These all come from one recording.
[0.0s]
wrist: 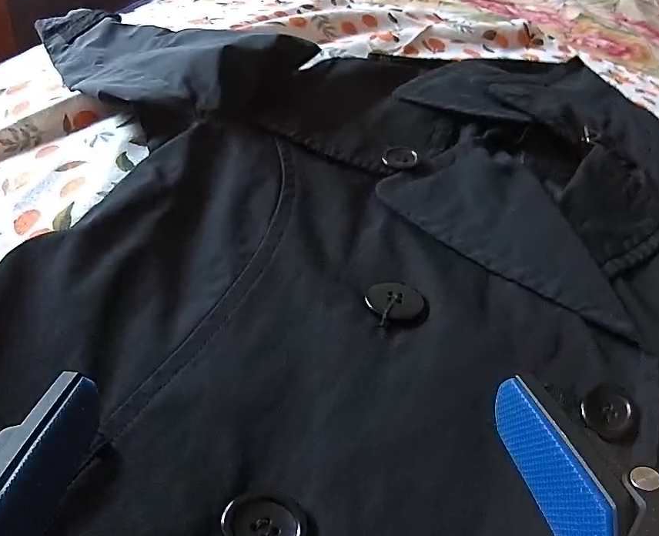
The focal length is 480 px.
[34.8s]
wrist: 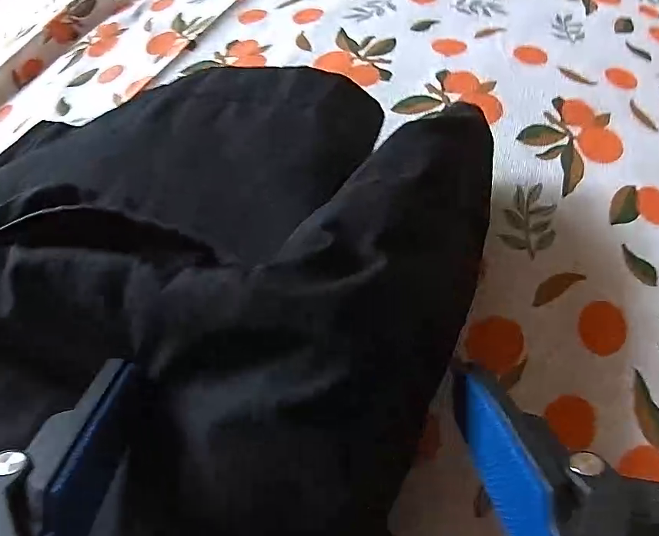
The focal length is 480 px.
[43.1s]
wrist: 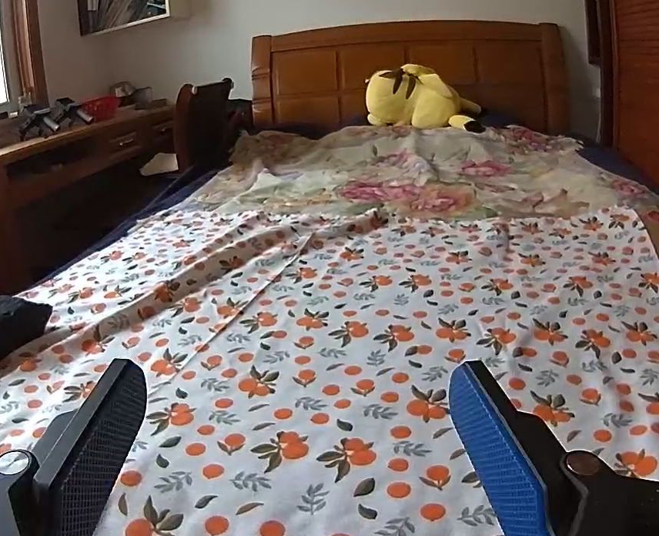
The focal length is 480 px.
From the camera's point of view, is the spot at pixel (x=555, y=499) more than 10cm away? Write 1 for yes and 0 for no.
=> 0
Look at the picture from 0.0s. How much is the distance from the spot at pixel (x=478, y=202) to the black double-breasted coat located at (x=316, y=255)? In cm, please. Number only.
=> 8.9
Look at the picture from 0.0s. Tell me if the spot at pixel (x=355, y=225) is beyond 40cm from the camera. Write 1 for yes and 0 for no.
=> 0
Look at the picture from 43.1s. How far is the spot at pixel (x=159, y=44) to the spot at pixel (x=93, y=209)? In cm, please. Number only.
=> 100.8
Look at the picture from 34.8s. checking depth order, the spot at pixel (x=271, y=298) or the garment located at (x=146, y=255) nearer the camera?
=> spot at pixel (x=271, y=298)
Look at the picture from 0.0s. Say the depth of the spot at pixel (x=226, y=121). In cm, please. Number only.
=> 25.8
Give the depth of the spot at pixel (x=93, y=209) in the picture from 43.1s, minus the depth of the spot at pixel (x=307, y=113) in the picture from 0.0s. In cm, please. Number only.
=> 123.3
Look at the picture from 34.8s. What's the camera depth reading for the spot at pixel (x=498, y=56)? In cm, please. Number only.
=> 18.7
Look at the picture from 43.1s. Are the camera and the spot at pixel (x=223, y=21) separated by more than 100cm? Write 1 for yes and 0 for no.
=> 1
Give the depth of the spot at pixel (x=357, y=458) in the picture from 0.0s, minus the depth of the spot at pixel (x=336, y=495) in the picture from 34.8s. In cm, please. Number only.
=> 4.5
